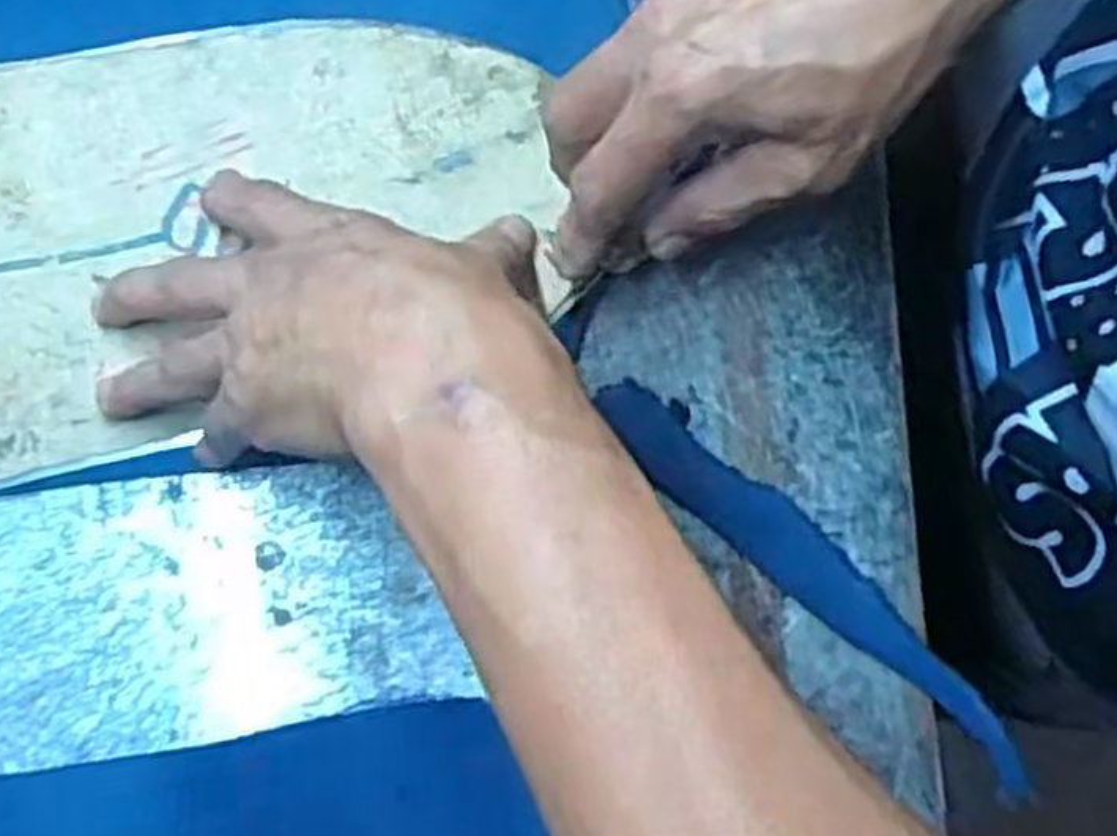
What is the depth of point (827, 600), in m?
0.38
